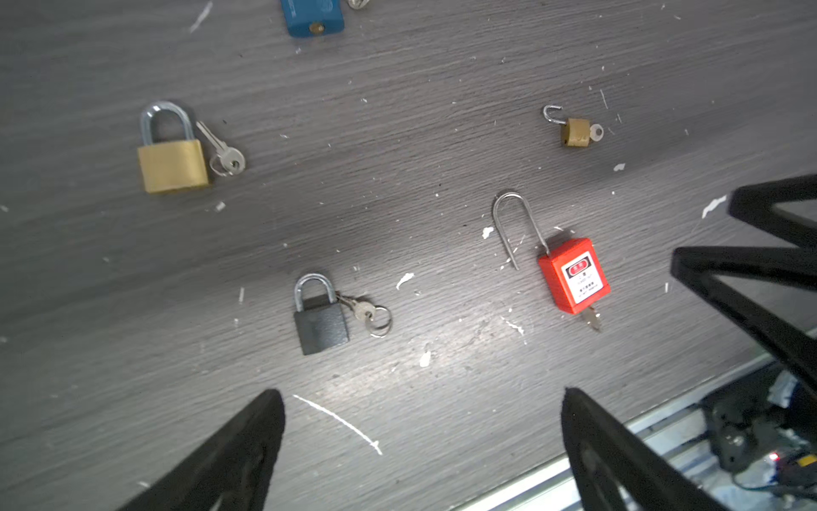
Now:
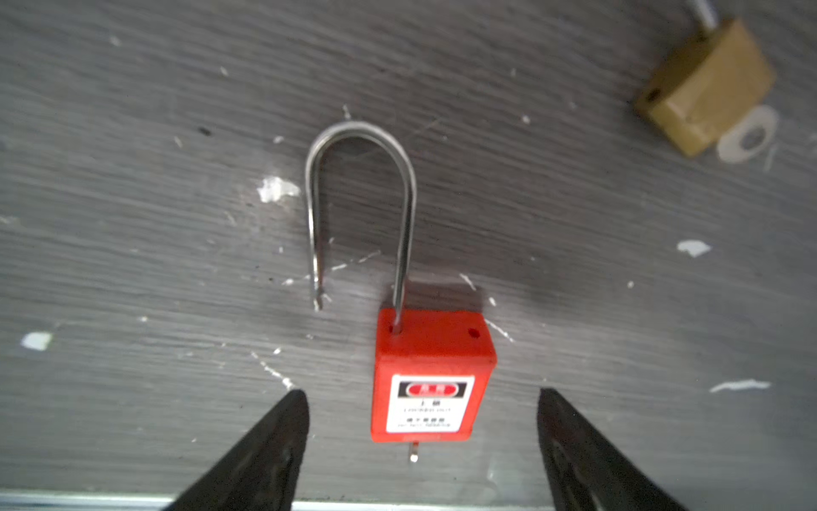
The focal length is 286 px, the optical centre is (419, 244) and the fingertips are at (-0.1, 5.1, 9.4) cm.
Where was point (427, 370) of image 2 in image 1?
[570, 257]
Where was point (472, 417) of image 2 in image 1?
[602, 274]
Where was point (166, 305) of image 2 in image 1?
[465, 306]
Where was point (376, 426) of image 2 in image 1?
[570, 302]
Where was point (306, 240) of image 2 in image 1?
[502, 244]
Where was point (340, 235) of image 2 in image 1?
[510, 236]
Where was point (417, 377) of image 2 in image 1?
[569, 263]
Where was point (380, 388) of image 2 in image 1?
[560, 278]
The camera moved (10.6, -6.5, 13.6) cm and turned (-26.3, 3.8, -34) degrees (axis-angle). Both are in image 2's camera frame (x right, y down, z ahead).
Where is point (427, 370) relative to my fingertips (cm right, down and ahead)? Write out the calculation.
Match in image 1: (570, 257)
Lens distortion: small
With the camera's turn undone = (570, 257) rotated by (26.3, -3.8, 34) degrees = (555, 209)
Shift in y = 209 - 370 = -161 px
Pixels from centre = 209 - 244 = -35 px
Depth = (focal length * move down - pixels from centre * move ahead) / shift = (286 * (-6.5) - (-35) * 13.6) / (-161) = (-1859 - (-476)) / (-161) = -1383 / (-161) = 8.6 cm
Right of the camera ~ 0.2 cm
Down from the camera ~ 3.5 cm
From the fingertips = (right, down, depth) - fingertips = (0.2, 3.5, 8.6) - (-0.1, 5.1, 9.4) = (0.3, -1.6, -0.8) cm
Between the fingers? maybe
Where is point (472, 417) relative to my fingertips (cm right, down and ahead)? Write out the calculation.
Match in image 1: (602, 274)
Lens distortion: small
With the camera's turn undone = (602, 274) rotated by (26.3, -3.8, 34) degrees = (565, 238)
Shift in y = 238 - 417 = -179 px
Pixels from centre = 238 - 244 = -6 px
Depth = (focal length * move down - pixels from centre * move ahead) / shift = (286 * (-6.5) - (-6) * 13.6) / (-179) = (-1859 - (-81.6)) / (-179) = -1777.4 / (-179) = 9.9 cm
Right of the camera ~ 1.9 cm
Down from the camera ~ 5.6 cm
From the fingertips = (right, down, depth) - fingertips = (1.9, 5.6, 9.9) - (-0.1, 5.1, 9.4) = (2.0, 0.5, 0.5) cm
Between the fingers? yes
